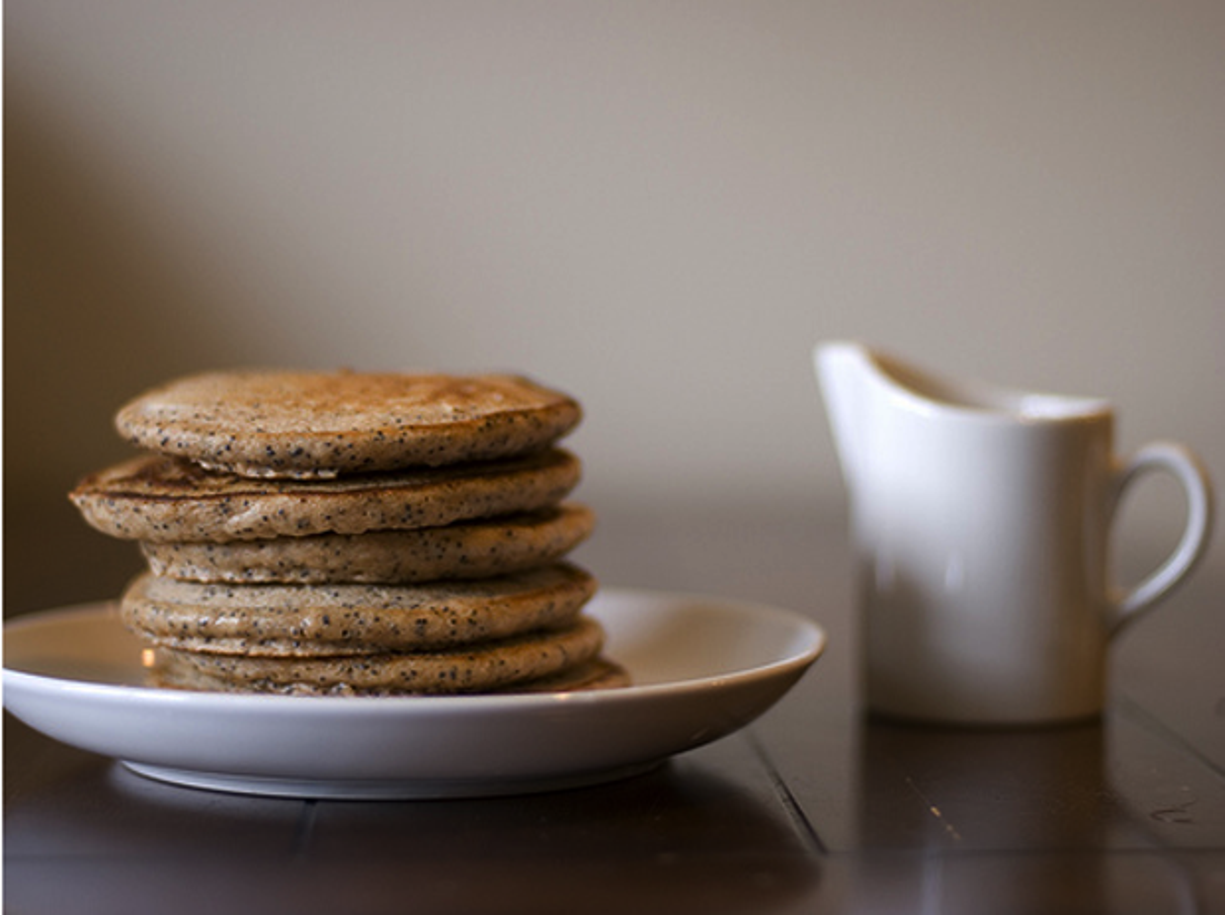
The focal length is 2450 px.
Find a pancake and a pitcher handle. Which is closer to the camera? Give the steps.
Pancake: at (311, 500), depth ≈ 52.1 cm
Pitcher handle: at (1190, 534), depth ≈ 65.3 cm
Compare the depths: 52.1 < 65.3
Closer to the camera: pancake
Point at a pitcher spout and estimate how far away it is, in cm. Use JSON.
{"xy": [846, 398], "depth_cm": 66.9}
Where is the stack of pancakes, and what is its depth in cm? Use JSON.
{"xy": [356, 534], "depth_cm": 53.0}
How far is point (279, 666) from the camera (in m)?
0.54
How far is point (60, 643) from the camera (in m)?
0.61
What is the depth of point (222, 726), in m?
0.50
